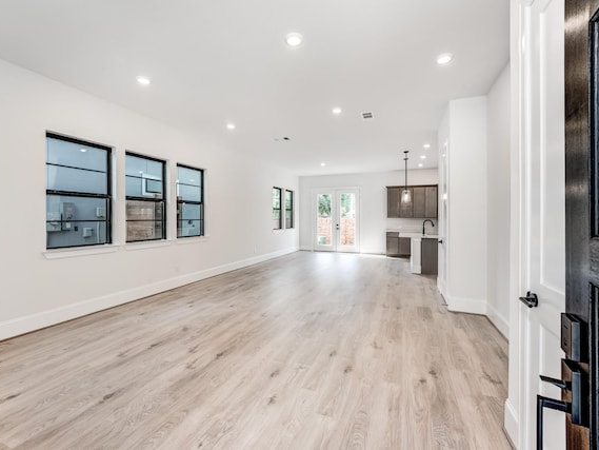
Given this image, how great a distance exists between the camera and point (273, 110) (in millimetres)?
4277

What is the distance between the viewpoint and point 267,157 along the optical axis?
25.1ft

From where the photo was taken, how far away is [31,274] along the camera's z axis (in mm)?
3240

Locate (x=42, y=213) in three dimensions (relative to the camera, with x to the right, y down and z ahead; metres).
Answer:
(-2.89, -0.13, 3.35)

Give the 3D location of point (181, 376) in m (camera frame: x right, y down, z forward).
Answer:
(-0.92, 1.18, 2.34)

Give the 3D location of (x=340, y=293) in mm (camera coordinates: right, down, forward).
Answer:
(668, 1119, 4931)

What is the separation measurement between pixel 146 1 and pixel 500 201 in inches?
145

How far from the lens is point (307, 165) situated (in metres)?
8.81

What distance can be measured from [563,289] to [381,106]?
3562 mm

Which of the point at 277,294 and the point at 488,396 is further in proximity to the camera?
the point at 277,294

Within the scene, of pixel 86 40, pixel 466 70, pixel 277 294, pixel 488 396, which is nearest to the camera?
pixel 488 396

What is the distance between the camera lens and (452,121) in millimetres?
3940

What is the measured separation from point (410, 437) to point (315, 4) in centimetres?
286

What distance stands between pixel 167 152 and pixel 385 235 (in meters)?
7.15

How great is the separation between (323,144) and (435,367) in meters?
4.79

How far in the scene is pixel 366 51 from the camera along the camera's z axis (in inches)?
109

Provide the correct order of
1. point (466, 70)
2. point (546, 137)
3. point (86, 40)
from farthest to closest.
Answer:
1. point (466, 70)
2. point (86, 40)
3. point (546, 137)

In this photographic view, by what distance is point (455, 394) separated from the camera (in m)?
2.12

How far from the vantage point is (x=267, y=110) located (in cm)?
428

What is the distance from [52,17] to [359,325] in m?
3.99

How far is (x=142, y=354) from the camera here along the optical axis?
8.87 ft

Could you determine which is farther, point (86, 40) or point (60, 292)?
point (60, 292)
